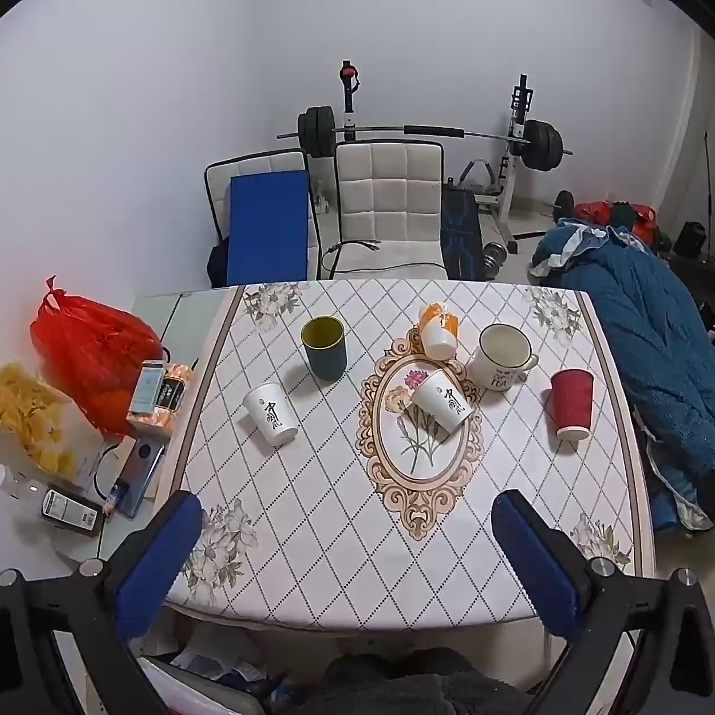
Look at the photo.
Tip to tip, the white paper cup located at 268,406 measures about 10.1 cm.
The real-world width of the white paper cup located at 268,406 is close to 6.3 cm.
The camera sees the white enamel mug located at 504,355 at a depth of 53.2 cm.
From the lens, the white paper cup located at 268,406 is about 54.5 cm away.
